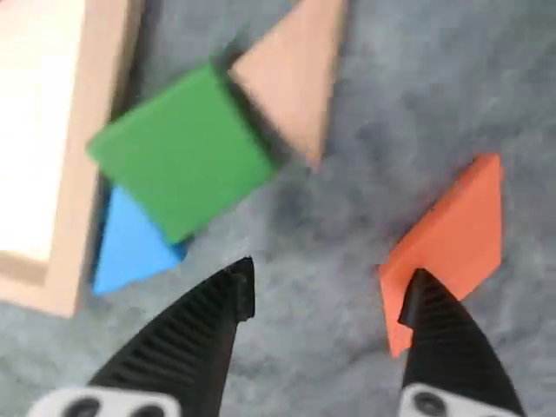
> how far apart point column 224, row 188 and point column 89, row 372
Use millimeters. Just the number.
102
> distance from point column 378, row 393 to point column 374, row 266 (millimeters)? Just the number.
59
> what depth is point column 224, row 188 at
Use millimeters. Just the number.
103
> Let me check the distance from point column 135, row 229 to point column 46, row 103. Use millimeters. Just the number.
39
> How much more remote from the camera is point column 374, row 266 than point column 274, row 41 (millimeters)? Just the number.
36
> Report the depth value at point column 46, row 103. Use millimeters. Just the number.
101
